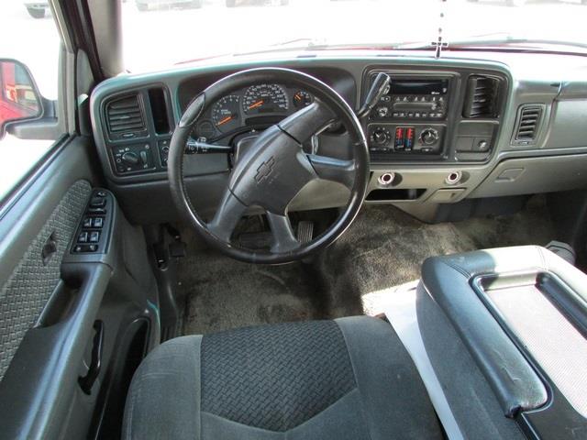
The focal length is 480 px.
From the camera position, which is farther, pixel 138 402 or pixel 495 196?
pixel 495 196

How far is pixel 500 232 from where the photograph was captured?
2463mm

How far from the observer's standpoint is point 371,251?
7.40 feet

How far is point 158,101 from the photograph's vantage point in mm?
1608

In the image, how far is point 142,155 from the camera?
1659 mm

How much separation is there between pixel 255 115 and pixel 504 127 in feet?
3.06

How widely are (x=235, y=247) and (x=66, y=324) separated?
46cm

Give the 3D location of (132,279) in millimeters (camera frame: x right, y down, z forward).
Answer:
(-575, 211, 1714)

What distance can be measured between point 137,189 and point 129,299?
391 mm

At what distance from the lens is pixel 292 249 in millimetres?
1375

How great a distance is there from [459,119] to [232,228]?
952mm

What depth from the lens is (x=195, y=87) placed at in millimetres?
1633

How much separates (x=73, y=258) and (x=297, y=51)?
1010 millimetres

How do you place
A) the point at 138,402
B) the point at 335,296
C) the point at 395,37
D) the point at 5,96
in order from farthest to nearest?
the point at 335,296 > the point at 395,37 > the point at 5,96 > the point at 138,402

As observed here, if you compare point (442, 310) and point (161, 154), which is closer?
point (442, 310)

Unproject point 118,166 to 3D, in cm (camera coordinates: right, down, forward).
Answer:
(-61, -19, 167)

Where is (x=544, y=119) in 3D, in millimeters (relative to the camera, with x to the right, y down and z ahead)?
(953, -382, 1824)

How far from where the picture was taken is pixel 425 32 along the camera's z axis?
5.73ft

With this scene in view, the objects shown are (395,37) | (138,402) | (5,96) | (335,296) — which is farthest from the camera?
(335,296)

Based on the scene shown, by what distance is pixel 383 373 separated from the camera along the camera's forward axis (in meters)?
1.16

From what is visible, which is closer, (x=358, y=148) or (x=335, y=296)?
(x=358, y=148)

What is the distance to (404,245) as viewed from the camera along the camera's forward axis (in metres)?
2.29

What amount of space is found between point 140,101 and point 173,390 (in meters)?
0.95
